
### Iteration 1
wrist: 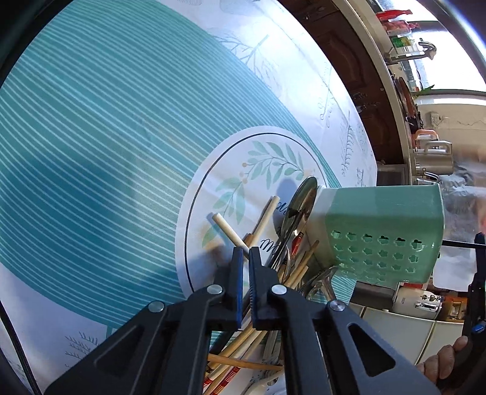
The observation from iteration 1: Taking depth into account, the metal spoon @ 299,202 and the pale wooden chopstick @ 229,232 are 67 mm apart.

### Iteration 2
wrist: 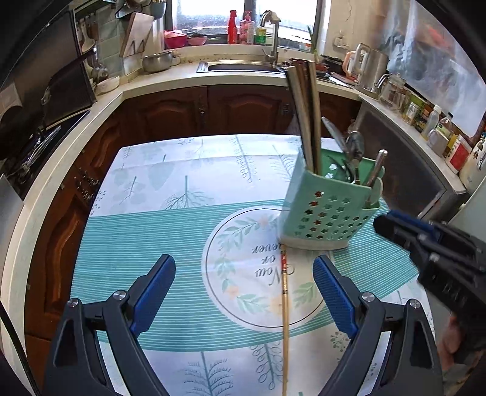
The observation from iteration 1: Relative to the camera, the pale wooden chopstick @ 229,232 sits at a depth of 136 mm.
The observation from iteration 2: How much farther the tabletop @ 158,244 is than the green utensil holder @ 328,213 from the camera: 65 mm.
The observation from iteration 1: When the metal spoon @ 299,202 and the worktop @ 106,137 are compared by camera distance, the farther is the metal spoon.
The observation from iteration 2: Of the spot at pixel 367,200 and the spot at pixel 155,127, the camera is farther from the spot at pixel 155,127.
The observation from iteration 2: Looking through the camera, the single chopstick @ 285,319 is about 224 mm away.
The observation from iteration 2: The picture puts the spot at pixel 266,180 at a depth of 397 mm.
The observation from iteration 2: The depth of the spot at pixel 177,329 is 208 mm.
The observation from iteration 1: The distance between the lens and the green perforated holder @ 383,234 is 133 mm.
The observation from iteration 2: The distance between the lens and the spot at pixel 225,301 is 241 mm.
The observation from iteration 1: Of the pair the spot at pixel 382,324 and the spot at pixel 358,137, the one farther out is the spot at pixel 382,324.
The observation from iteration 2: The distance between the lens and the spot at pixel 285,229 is 278 mm.
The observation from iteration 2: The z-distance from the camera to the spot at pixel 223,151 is 454 mm.
